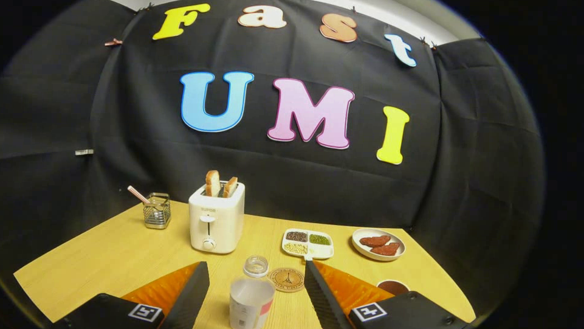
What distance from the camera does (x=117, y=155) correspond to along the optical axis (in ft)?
2.17

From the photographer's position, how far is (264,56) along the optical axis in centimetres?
75.6

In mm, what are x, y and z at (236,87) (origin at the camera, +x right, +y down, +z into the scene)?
(-215, -371, 751)

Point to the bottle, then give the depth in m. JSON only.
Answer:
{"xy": [256, 266], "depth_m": 0.189}

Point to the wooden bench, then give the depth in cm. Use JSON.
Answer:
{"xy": [110, 255], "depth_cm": 27.0}

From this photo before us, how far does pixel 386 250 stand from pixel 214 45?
1.14 meters

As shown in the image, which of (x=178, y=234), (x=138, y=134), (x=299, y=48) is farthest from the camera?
(x=299, y=48)

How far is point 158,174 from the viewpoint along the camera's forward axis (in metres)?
0.70

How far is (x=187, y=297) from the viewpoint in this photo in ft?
0.25

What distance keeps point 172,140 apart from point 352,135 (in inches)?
30.08

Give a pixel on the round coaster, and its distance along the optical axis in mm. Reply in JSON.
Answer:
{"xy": [286, 279], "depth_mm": 367}

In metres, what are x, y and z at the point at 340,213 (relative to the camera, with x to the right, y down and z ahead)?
(0.232, 0.255, 0.882)

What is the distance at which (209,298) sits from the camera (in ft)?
0.86

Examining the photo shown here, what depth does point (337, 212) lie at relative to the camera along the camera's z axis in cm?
87.8

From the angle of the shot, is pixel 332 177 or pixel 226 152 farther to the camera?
pixel 332 177

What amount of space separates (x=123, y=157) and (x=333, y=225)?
987 mm

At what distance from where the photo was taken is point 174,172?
71.0cm

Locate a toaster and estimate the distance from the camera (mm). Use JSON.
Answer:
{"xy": [216, 217], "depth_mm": 405}

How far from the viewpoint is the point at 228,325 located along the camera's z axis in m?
0.21

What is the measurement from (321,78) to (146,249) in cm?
95.9

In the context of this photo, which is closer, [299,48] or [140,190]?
[140,190]

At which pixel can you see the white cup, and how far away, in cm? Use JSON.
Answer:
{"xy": [250, 304], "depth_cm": 17.4}
